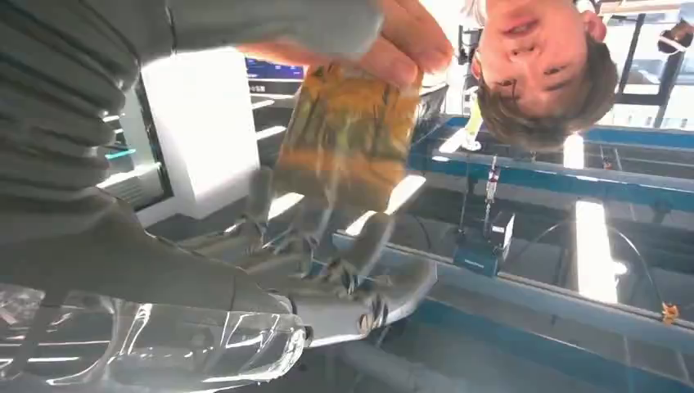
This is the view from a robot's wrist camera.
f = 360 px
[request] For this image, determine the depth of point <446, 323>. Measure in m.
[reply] Close to 2.18 m.
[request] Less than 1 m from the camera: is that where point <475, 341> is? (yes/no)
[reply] no
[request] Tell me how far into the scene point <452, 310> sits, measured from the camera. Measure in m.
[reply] Close to 2.13 m.
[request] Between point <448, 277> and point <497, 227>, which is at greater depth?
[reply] Point <448, 277> is the farther one.
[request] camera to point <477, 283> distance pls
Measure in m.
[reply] 2.18 m, roughly.
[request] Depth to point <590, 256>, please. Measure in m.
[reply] The camera is 2.27 m from point <590, 256>.
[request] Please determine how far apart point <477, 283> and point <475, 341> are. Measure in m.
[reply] The distance is about 0.34 m.
